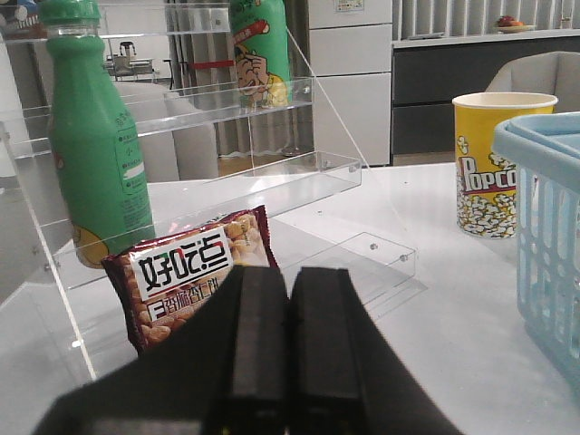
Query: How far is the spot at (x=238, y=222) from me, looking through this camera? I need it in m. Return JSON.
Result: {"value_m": 0.387}
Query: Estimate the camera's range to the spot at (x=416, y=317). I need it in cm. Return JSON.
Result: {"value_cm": 44.4}
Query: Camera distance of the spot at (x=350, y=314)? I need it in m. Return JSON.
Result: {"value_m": 0.093}
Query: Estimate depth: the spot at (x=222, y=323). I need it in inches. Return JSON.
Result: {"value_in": 3.5}
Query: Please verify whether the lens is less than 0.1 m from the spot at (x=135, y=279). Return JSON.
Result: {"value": false}
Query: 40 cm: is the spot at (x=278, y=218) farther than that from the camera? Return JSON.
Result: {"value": true}
